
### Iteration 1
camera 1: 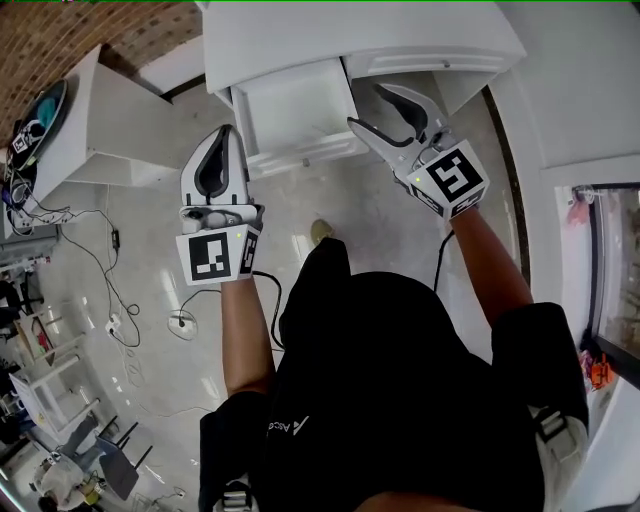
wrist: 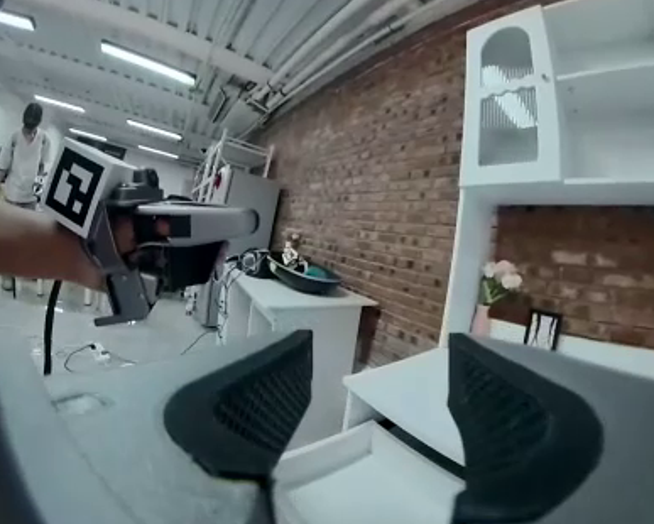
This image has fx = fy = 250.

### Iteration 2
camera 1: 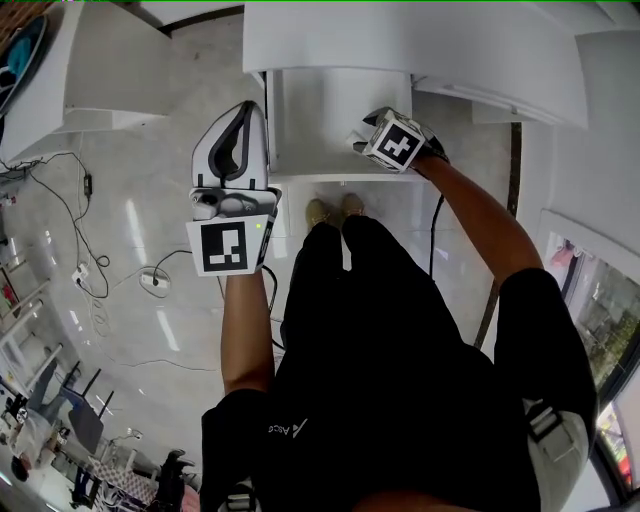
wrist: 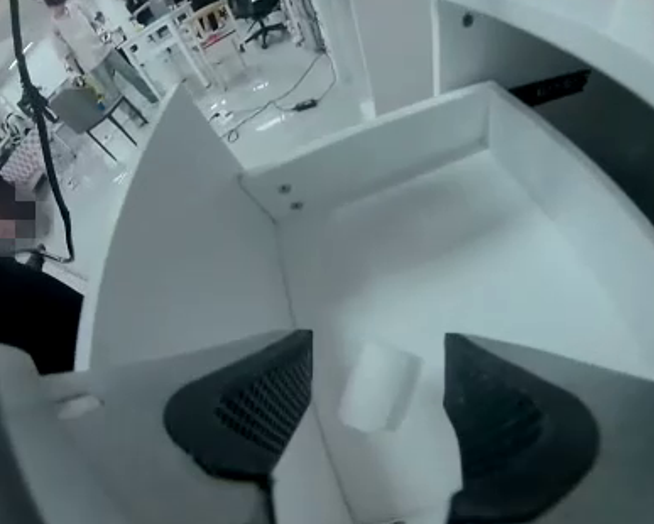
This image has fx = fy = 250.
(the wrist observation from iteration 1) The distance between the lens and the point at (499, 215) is 0.89 metres.
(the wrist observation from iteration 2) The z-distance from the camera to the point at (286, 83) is 1.60 metres.
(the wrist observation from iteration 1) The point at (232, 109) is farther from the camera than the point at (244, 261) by 1.85 metres.
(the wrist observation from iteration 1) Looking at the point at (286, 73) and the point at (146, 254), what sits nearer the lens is the point at (146, 254).
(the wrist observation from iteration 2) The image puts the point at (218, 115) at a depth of 1.66 metres.
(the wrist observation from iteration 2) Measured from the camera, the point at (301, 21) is 1.60 metres away.
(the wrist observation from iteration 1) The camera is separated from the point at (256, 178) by 2.55 metres.
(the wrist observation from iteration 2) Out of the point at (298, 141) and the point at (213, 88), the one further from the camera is the point at (213, 88).
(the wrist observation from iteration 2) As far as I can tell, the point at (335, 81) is 1.41 metres from the camera.
